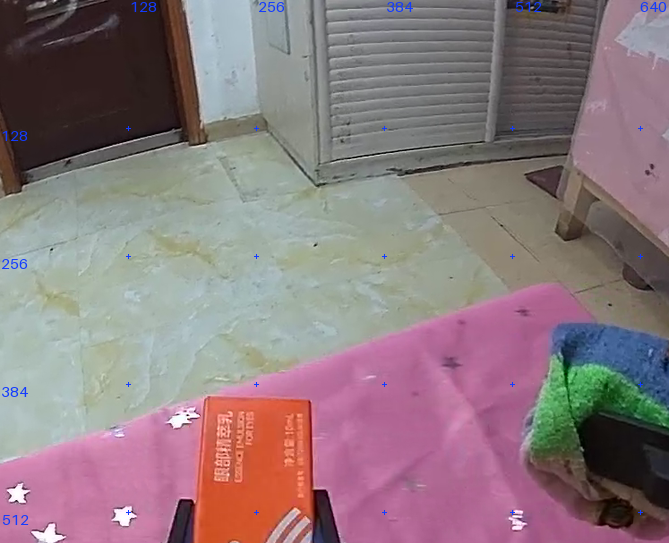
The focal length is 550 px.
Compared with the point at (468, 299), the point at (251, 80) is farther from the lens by seventy-seven centimetres.
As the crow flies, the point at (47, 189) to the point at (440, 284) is one hundred sixty centimetres.
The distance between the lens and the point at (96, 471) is twenty-two centimetres.
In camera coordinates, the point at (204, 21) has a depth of two hundred four centimetres.
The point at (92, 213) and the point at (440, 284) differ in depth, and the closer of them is the point at (440, 284).
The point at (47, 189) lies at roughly two hundred five centimetres from the camera.
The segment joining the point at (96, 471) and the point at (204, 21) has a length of two hundred seventeen centimetres.
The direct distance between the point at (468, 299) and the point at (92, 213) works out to one hundred thirty-three centimetres.
